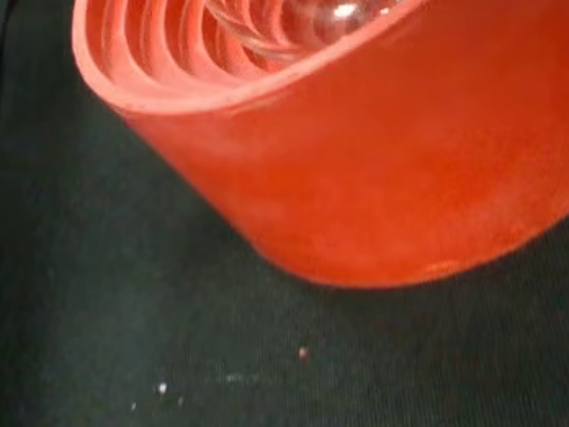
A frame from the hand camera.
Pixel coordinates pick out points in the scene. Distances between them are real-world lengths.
Query: Calculate the distance from the point at 143,282 to the point at 103,211.
Result: about 2.9 cm
Query: I need to know which of the point at 373,406 and the point at 147,218 is farther from the camera.
Result: the point at 147,218
Query: How far does the camera sit from the point at 143,282?
Result: about 20.0 cm
Query: How far into the scene is the point at 393,300, counting from the camera?
Result: about 16.4 cm
Query: Who's closer to the camera, the point at 103,211 or the point at 139,390?
Result: the point at 139,390
